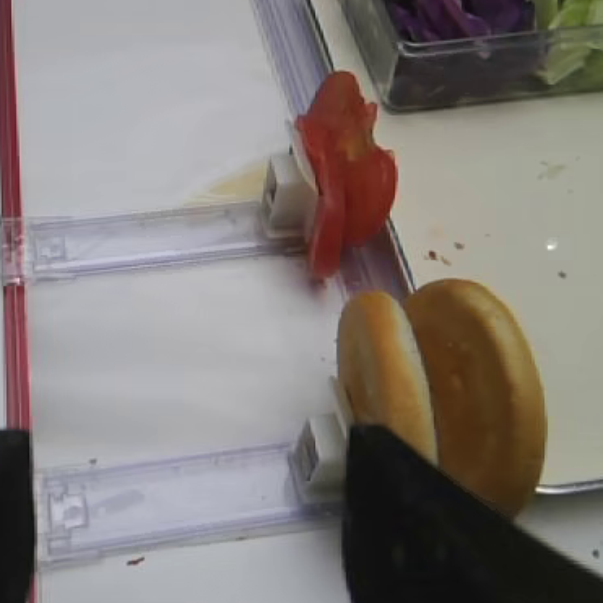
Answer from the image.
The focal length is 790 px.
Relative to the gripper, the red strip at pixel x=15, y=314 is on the left.
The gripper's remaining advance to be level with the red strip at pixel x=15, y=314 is 25 cm.
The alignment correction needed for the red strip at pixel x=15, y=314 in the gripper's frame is 8 cm to the left and 8 cm down.
